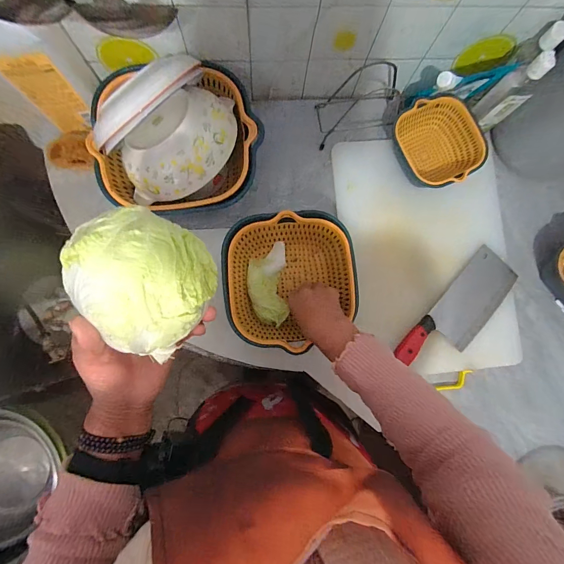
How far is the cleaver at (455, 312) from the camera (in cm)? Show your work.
Opposite edges: (499, 257), (408, 366)
Physical size ≈ 25.9 cm
Size in the image = √((499 − 408)² + (366 − 257)²) = 142 px
Focal length ≈ 330 px
Distance from the camera = focal length × physical size / size in the image = 330 × 25.9 / 142 = 60.2 cm
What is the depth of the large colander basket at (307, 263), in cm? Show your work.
Opposite edges: (291, 210), (292, 355)
Physical size ≈ 24.3 cm
Size in the image = √((292 − 291)² + (355 − 210)²) = 145 px
Distance from the camera = focal length × physical size / size in the image = 330 × 24.3 / 145 = 55.3 cm
